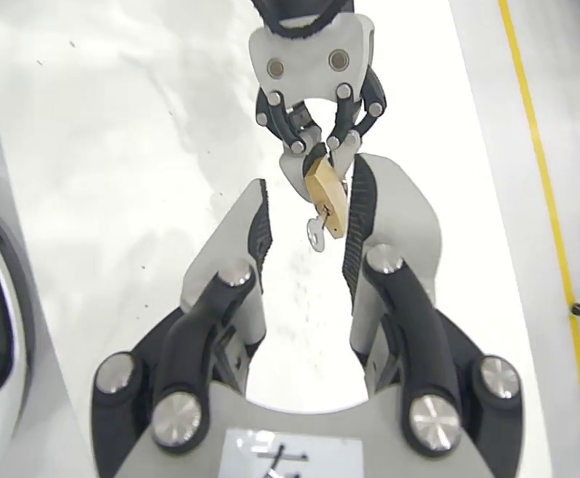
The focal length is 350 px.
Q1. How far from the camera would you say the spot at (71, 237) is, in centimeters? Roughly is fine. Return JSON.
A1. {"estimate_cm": 31}

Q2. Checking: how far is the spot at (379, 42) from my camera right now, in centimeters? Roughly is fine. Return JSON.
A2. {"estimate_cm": 43}

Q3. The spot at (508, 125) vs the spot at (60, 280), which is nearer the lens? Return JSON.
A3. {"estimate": "spot at (60, 280)"}

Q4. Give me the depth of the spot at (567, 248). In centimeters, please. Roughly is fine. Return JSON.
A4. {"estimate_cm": 194}

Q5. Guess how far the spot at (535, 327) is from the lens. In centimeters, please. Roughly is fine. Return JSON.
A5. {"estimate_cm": 177}

